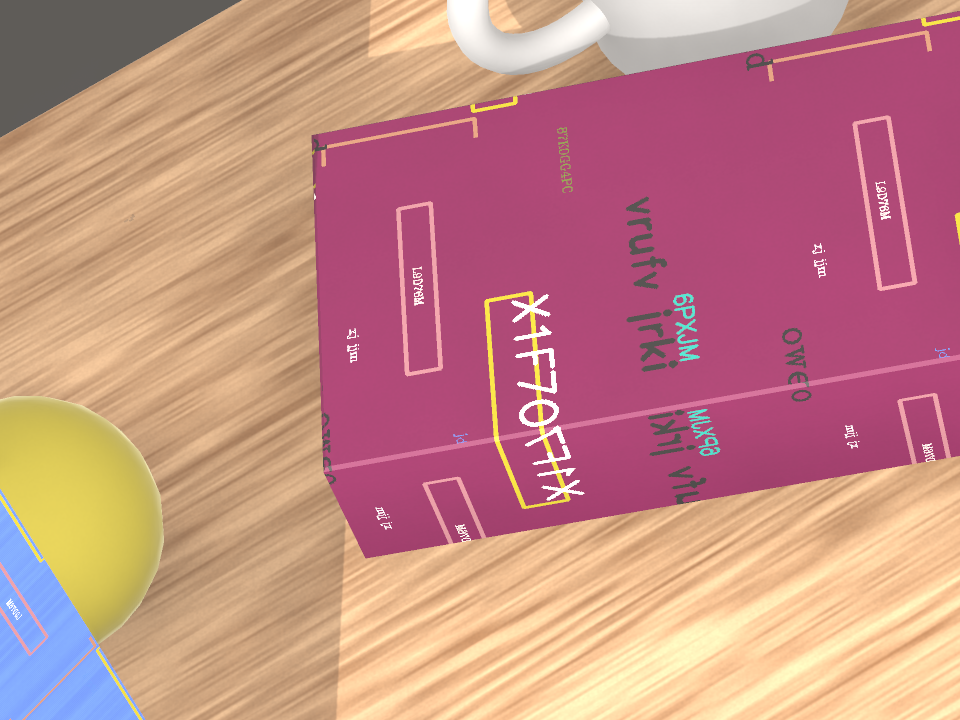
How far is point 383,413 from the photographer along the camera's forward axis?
2.565ft

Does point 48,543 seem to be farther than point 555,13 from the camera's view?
No

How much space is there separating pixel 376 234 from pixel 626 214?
0.06m

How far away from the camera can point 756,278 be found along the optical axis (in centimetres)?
77.9

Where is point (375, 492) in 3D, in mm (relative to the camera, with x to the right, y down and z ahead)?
(-23, 30, 785)

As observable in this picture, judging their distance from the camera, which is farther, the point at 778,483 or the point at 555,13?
the point at 555,13

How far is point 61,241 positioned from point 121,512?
0.12m

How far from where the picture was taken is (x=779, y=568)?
781mm

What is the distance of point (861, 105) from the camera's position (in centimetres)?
80.0

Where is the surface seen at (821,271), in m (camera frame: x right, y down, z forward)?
(0.076, -0.020, 0.776)

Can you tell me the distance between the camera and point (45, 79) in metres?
2.06

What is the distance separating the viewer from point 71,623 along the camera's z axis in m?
0.61

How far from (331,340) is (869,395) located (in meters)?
0.12

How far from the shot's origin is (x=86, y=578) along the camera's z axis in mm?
775

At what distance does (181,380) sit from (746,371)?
0.509ft

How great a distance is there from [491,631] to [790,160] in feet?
0.41

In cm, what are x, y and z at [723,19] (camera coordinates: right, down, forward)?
(5.8, -8.2, 83.9)

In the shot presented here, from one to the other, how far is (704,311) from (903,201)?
5.1 cm

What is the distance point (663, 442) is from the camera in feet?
2.54

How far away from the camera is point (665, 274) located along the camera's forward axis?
78.6 cm

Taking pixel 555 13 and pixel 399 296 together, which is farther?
pixel 555 13
